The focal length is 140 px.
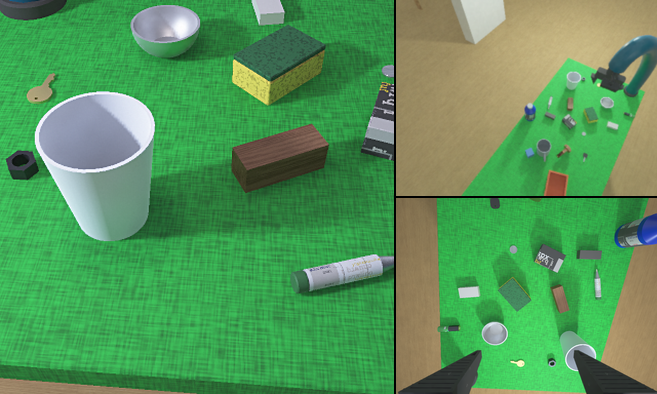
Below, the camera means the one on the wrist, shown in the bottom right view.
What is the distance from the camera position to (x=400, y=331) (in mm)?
1284

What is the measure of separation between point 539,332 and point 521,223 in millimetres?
346

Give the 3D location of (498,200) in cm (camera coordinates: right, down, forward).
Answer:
(-7.5, -25.5, 37.1)

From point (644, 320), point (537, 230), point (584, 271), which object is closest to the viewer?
point (537, 230)

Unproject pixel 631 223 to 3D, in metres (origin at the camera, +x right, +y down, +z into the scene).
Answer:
(0.277, -0.192, 0.364)

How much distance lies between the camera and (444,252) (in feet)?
1.31

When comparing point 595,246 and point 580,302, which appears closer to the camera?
point 595,246

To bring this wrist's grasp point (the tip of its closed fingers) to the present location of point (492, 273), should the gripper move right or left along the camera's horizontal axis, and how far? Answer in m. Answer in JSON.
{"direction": "left", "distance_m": 0.104}

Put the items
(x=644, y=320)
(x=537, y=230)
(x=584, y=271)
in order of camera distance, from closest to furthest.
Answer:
(x=537, y=230)
(x=584, y=271)
(x=644, y=320)

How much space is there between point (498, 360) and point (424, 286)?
109.6 centimetres

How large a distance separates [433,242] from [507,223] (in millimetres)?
1030

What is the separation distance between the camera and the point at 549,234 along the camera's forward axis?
40.3 cm

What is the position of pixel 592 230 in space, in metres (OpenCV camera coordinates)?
(0.194, -0.193, 0.407)

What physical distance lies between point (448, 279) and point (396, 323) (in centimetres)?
130.5

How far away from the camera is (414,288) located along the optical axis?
3.925ft

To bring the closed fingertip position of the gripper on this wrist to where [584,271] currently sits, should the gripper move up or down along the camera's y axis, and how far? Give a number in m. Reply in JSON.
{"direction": "up", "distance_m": 0.133}

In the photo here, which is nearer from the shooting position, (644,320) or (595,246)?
(595,246)

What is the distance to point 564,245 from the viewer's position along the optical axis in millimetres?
413

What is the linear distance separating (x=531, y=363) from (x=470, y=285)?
0.35m

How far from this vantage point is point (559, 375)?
52.9cm

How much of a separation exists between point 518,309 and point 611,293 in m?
0.31

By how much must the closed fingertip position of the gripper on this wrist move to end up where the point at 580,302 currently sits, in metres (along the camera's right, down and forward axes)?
(0.180, -0.034, 0.328)

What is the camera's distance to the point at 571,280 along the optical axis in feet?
1.45

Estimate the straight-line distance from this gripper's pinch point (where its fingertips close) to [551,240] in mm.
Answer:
359

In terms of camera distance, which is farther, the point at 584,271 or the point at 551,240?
the point at 584,271

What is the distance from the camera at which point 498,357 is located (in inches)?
19.42

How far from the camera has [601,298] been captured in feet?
1.51
